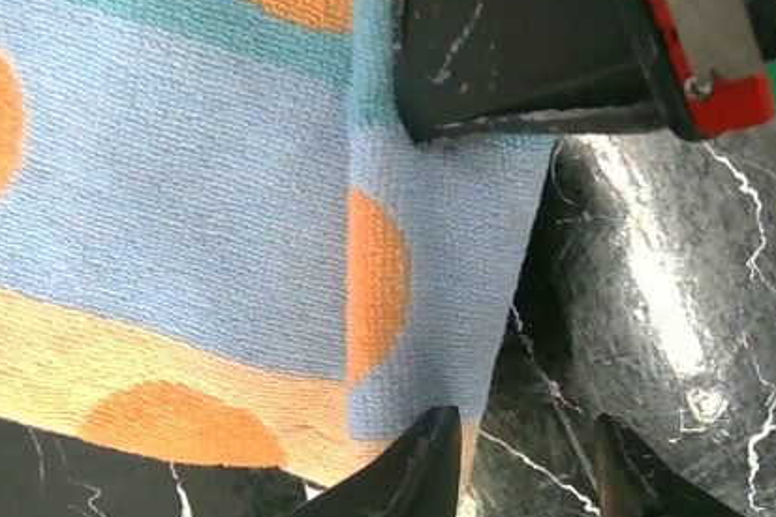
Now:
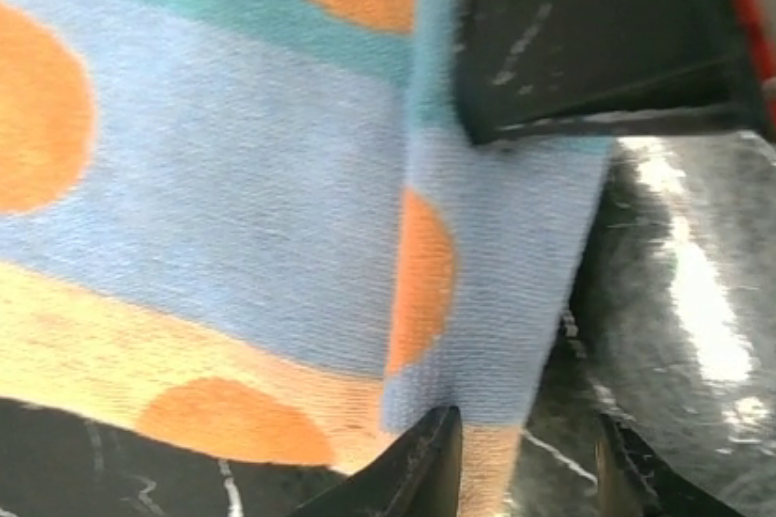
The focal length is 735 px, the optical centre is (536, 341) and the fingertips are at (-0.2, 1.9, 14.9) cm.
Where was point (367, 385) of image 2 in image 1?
[317, 385]
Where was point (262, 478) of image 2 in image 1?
[212, 481]
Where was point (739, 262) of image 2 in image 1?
[683, 255]
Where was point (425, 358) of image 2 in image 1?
[392, 356]
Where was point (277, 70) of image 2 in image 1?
[213, 69]
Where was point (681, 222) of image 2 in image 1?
[624, 217]
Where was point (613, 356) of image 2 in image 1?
[561, 350]
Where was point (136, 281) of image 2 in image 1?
[74, 285]
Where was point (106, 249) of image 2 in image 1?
[41, 253]
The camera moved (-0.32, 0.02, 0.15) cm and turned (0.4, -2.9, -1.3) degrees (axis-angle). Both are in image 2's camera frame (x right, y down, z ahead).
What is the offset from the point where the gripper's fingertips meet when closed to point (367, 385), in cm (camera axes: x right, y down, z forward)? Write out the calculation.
Match in image 1: (317, 385)
Lens distortion: small, but the shift is too small to rely on once the turn is undone
Depth by eye ≈ 15.6 cm
Right of the camera = (x - centre x) · depth / focal length = (367 - 536) · 15.6 / 735 = -3.6 cm
Down from the camera = (y - centre y) · depth / focal length = (385 - 341) · 15.6 / 735 = 0.9 cm
Offset = (right, down, depth) - fingertips = (-3.6, 0.9, 15.6) - (-0.2, 1.9, 14.9) = (-3.4, -1.0, 0.7) cm
Is that point where the fingertips would close? maybe
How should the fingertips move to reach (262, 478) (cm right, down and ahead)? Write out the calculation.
Match in image 1: (212, 481)
Lens distortion: small
Corrected for the turn = (212, 481) rotated by (-0.4, 2.9, 1.3) degrees = (252, 477)
Shift in x = 252 - 262 = -10 px
Pixels from centre = 252 - 536 = -284 px
Depth = (focal length · move right - pixels from centre · move ahead) / shift = (735 · (-0.32) - (-284) · 0.15) / (-10) = (-235.2 - (-42.6)) / (-10) = -192.6 / (-10) = 19.3 cm
Right of the camera = (x - centre x) · depth / focal length = (262 - 536) · 19.3 / 735 = -7.2 cm
Down from the camera = (y - centre y) · depth / focal length = (478 - 341) · 19.3 / 735 = 3.6 cm
Offset = (right, down, depth) - fingertips = (-7.2, 3.6, 19.3) - (-0.2, 1.9, 14.9) = (-7.0, 1.7, 4.4) cm
Is that point where the fingertips would close? no
